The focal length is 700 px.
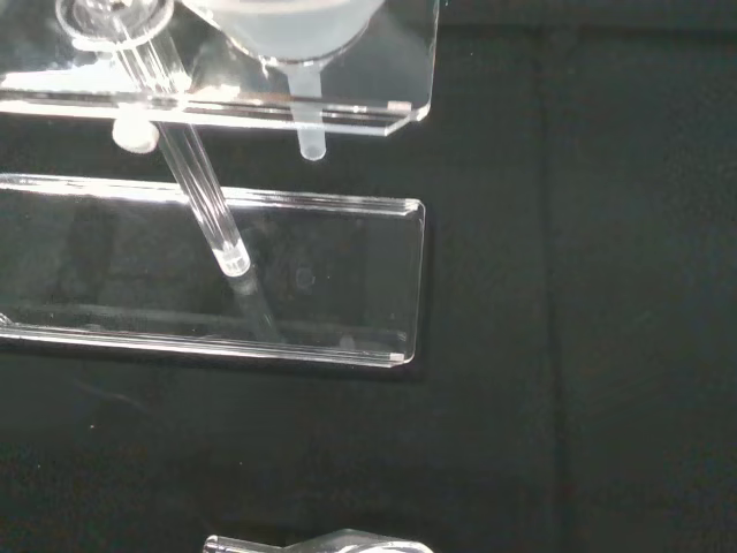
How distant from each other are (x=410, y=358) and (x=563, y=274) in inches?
3.75

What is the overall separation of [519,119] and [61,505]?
0.320 m

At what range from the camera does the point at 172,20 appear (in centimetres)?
21.4

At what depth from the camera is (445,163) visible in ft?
1.340

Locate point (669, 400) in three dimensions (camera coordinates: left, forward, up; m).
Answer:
(-0.144, 0.344, -0.060)

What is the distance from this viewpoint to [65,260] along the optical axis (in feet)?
1.258

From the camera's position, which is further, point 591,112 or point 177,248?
point 591,112

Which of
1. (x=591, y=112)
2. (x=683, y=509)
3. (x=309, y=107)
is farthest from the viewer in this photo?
(x=591, y=112)

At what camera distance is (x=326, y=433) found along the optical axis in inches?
13.40

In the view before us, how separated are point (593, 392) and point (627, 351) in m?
0.028

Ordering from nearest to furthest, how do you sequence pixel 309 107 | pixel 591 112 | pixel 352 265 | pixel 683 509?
pixel 309 107 < pixel 683 509 < pixel 352 265 < pixel 591 112

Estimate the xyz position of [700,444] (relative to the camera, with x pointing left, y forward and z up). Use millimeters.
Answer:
(-155, 335, -79)

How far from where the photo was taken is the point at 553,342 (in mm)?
358

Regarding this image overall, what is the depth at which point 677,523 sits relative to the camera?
320 mm

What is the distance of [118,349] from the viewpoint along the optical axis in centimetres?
36.2

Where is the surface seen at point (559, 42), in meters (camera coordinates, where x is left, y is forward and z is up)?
(-0.118, 0.447, 0.149)

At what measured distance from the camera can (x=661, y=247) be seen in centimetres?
38.1

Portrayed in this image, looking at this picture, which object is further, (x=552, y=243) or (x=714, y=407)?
(x=552, y=243)

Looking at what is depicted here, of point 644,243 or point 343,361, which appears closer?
point 343,361

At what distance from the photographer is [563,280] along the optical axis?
374mm

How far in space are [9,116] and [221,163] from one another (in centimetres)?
13.6

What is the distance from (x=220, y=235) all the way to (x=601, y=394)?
201 mm

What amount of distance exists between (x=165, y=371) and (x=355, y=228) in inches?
4.93
